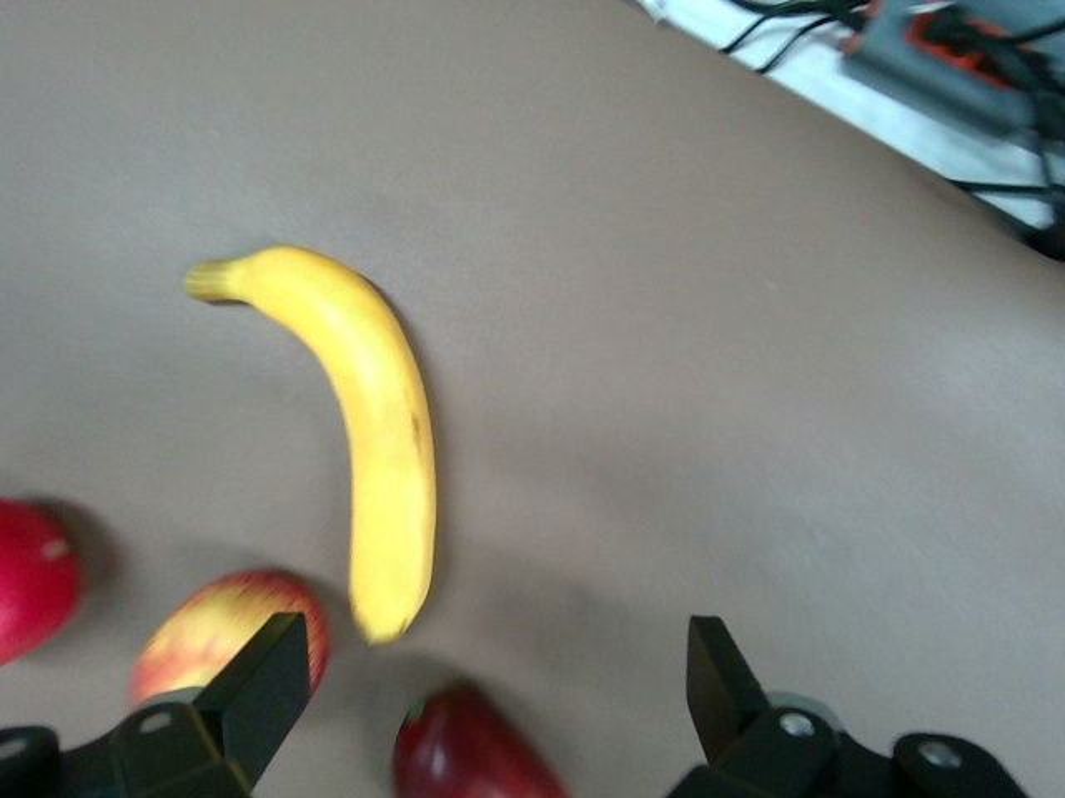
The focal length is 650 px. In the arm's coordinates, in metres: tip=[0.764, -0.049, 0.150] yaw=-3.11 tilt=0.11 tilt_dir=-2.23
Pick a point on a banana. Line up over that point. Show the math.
Banana: pixel (308, 291)
Going straight down, the gripper lands at: (496, 533)
Error right in the image: about -0.078 m
Error up in the image: about 0.112 m
Image right, in the arm's axes = (cos(yaw), sin(yaw)) = (cos(-3.11), sin(-3.11)) = (-1.000, -0.032)
Image up, in the arm's axes = (-sin(yaw), cos(yaw)) = (0.032, -1.000)
Move = error right * image right + error up * image up = -0.078 * (-1.000, -0.032) + 0.112 * (0.032, -1.000) = (0.082, -0.110) m
Goal = tip + move = (0.764, -0.049) + (0.082, -0.110) = (0.846, -0.159) m
Distance to move = sqrt(0.082^2 + (-0.110)^2) = 0.137 m
Lined up already (within 0.02 m)? 0.137 >= 0.02, so no
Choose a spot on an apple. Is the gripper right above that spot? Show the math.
Apple: pixel (39, 564)
Going straight down, the gripper lands at: (496, 533)
Error right in the image: about -0.187 m
Error up in the image: about 0.000 m
Image right, in the arm's axes = (cos(yaw), sin(yaw)) = (cos(-3.11), sin(-3.11)) = (-1.000, -0.032)
Image up, in the arm's axes = (-sin(yaw), cos(yaw)) = (0.032, -1.000)
Move = error right * image right + error up * image up = -0.187 * (-1.000, -0.032) + 0.000 * (0.032, -1.000) = (0.187, 0.006) m
Goal = tip + move = (0.764, -0.049) + (0.187, 0.006) = (0.951, -0.043) m
Distance to move = sqrt(0.187^2 + 0.006^2) = 0.187 m
Lined up (within 0.02 m)? 0.187 >= 0.02, so no
